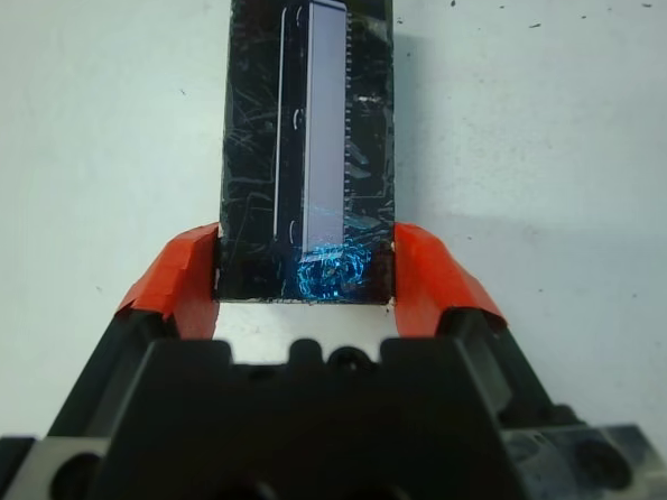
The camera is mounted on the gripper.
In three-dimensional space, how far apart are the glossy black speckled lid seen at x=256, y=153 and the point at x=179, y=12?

Around 12.3 centimetres.

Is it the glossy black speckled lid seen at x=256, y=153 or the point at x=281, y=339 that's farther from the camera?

The point at x=281, y=339.

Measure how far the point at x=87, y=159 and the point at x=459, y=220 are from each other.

Around 19.4 centimetres.

